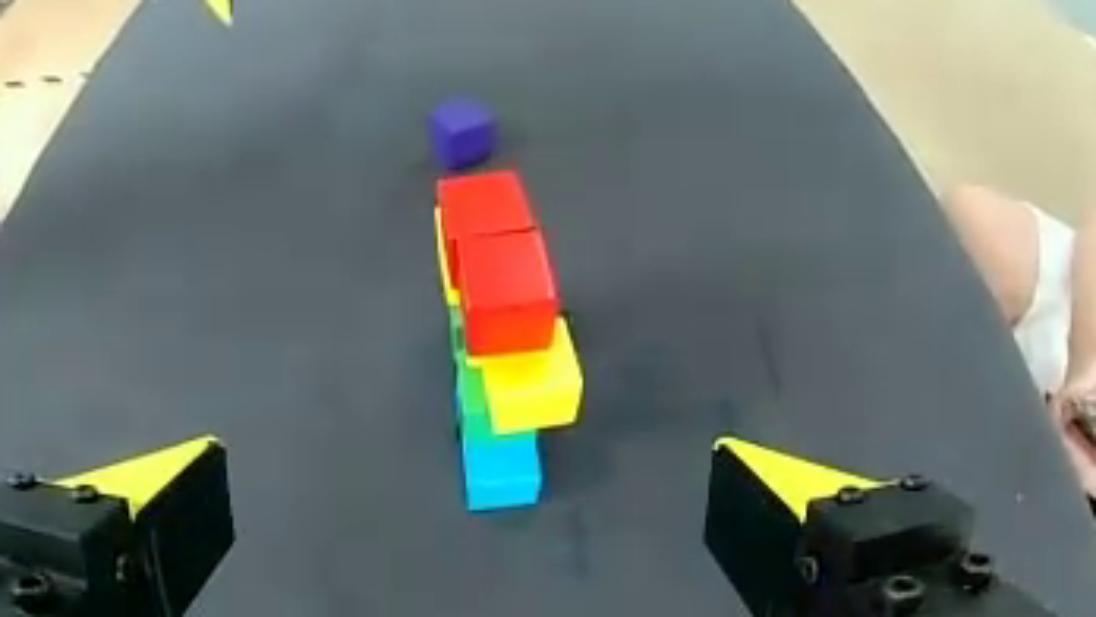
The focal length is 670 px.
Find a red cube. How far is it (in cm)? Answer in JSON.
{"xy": [511, 284], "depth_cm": 21.5}
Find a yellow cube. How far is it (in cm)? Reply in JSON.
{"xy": [530, 388], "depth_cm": 22.1}
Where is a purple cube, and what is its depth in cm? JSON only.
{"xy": [461, 127], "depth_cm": 41.3}
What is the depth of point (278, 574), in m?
0.248
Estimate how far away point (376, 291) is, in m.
0.360
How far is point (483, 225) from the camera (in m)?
0.233
